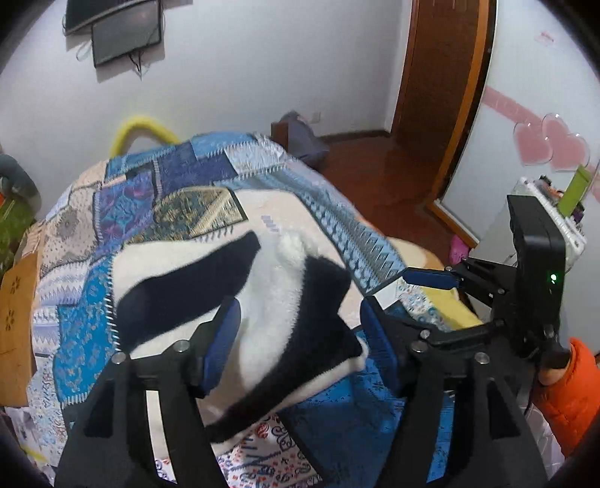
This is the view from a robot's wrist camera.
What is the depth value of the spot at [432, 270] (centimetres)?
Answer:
Looks like 19.8 cm.
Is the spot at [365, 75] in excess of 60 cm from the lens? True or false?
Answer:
True
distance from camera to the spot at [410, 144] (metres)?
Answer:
Depth: 1.847 m.
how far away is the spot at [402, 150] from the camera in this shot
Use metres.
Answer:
Estimated at 1.897 m.
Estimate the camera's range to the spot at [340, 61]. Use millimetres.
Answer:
Depth: 1335 mm.
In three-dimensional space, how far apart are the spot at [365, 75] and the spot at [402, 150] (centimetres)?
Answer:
It's about 77.9 cm.
